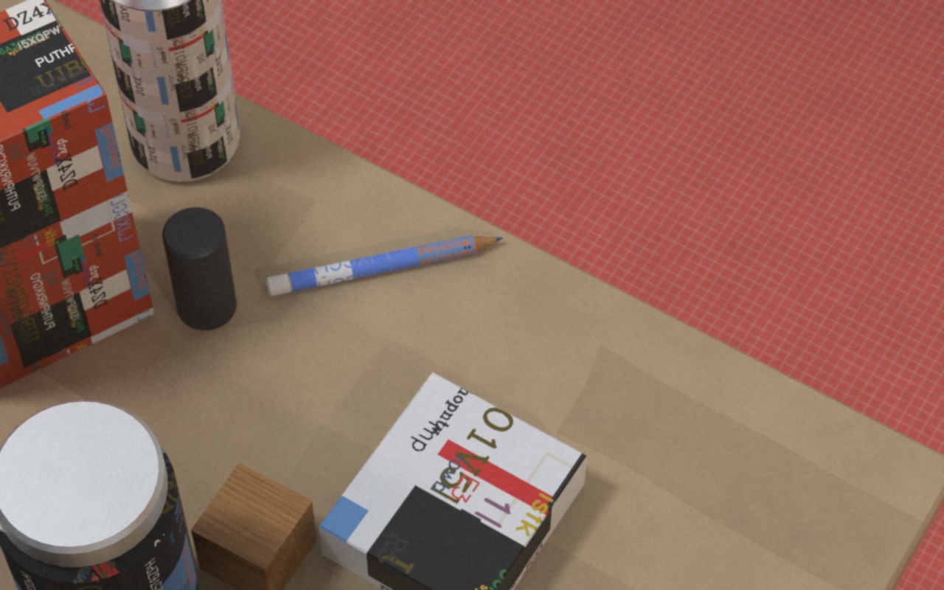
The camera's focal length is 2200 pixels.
From this vantage point, how far off is the pen located at <377, 264> (mm)? Leave out the unit. Answer: 1022
Estimate how far from the lens the cylinder located at <200, 268> is. Use mm. Leave out the unit. Answer: 967
Give the depth of the spot at pixel <199, 560> relative to the camera. Use mm. Leave out the unit. Answer: 938
Find the distance between the box located at <453, 497> and the camera. Use mm. Leave out the unit. Answer: 934
distance camera the spot at pixel <55, 183>
Use mm. Leave out the unit. Answer: 903
